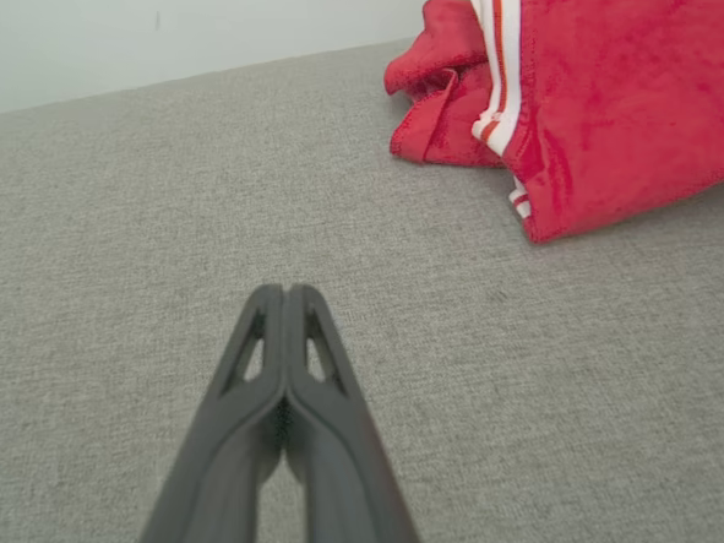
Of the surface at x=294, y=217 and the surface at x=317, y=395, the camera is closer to the surface at x=317, y=395.
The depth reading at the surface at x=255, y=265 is 234 millimetres.
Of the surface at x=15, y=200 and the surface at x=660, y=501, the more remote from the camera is the surface at x=15, y=200.
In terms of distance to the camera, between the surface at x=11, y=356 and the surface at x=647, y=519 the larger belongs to the surface at x=11, y=356.
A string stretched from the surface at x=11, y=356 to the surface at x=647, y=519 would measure 204 millimetres.
